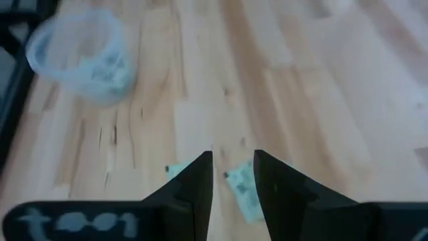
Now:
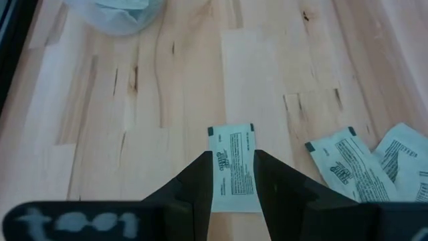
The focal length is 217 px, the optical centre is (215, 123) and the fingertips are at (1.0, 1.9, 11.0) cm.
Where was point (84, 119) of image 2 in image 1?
[76, 166]
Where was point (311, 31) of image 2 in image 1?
[229, 102]
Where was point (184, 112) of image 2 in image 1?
[150, 158]
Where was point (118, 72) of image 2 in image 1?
[102, 131]
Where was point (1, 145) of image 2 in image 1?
[5, 189]
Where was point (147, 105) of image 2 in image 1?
[124, 154]
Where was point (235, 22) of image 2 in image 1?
[182, 94]
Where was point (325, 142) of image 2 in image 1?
[234, 171]
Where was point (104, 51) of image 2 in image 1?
[91, 116]
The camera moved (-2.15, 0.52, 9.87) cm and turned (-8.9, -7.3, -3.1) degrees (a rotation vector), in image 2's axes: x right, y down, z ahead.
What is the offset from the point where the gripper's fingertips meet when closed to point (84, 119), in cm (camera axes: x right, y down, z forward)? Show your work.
Same point in image 1: (76, 166)
Lens distortion: small
With the camera's turn undone = (76, 166) rotated by (8.9, 7.3, 3.1) degrees = (113, 124)
Parallax in x = 113 − 84 = 29 px
Pixels from centre = 113 − 215 = -102 px
Depth = (focal length × move right − pixels from centre × move ahead) / parallax = (217 × (-2.15) − (-102) × 9.87) / 29 = (-466.55 − (-1006.74)) / 29 = 540.19 / 29 = 18.6 cm
Right of the camera = (x − centre x) × depth / focal length = (84 − 215) × 18.6 / 217 = -11.2 cm
Down from the camera = (y − centre y) × depth / focal length = (119 − 123) × 18.6 / 217 = -0.3 cm
Offset = (right, down, depth) − fingertips = (-11.2, -0.3, 18.6) − (1.0, 1.9, 11.0) = (-12.2, -2.2, 7.6) cm
Would closing now pinch that exact spot? no
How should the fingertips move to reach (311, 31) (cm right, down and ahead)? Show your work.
Same point in image 1: (229, 102)
Lens distortion: small
With the camera's turn undone = (229, 102) rotated by (8.9, 7.3, 3.1) degrees = (260, 68)
Parallax in x = 260 − 311 = -51 px
Pixels from centre = 260 − 215 = 45 px
Depth = (focal length × move right − pixels from centre × move ahead) / parallax = (217 × (-2.15) − 45 × 9.87) / (-51) = (-466.55 − 444.15) / (-51) = -910.7 / (-51) = 17.9 cm
Right of the camera = (x − centre x) × depth / focal length = (311 − 215) × 17.9 / 217 = 7.9 cm
Down from the camera = (y − centre y) × depth / focal length = (31 − 123) × 17.9 / 217 = -7.6 cm
Offset = (right, down, depth) − fingertips = (7.9, -7.6, 17.9) − (1.0, 1.9, 11.0) = (6.9, -9.5, 6.9) cm
Would closing now pinch that exact spot? no
